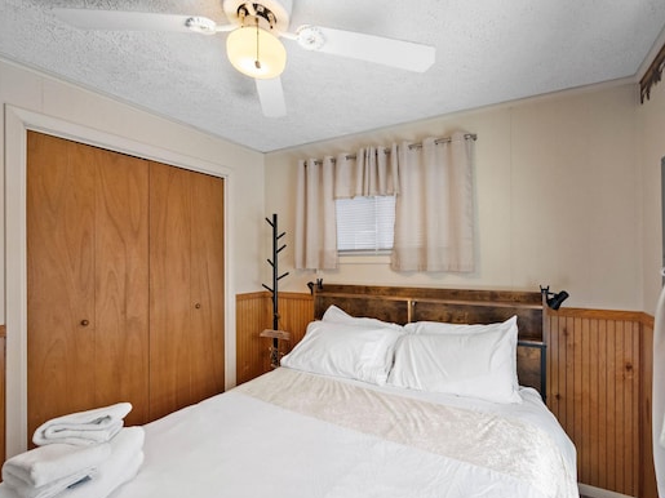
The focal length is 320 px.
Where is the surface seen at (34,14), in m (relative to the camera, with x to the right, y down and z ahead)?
(-1.28, -1.01, 1.51)

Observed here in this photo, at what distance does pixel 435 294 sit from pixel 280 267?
156 cm

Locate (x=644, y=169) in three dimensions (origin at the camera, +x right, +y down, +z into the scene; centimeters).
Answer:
(176, -45, 168)

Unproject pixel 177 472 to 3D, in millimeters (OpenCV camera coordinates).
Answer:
(-555, 812, 1189)

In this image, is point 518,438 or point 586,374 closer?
point 518,438

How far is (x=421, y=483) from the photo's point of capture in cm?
106

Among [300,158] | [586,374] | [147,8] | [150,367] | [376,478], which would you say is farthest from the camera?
[300,158]

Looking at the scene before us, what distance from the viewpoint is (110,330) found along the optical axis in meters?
2.22

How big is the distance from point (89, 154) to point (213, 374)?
189 centimetres

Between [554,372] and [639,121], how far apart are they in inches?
62.0

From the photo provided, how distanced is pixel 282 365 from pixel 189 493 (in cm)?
121

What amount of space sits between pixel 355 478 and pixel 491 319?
1.42m

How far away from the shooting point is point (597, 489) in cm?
178

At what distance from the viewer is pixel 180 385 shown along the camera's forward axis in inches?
102

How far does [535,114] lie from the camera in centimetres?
204

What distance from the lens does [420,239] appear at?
242 centimetres

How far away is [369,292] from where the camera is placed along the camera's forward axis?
8.66 feet

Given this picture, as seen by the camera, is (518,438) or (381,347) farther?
(381,347)

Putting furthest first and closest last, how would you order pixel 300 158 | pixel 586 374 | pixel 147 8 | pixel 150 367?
pixel 300 158, pixel 150 367, pixel 586 374, pixel 147 8

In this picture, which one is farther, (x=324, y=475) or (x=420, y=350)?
(x=420, y=350)

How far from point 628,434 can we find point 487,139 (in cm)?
200

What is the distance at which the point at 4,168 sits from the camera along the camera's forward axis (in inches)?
72.0

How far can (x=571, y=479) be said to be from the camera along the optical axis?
1235mm
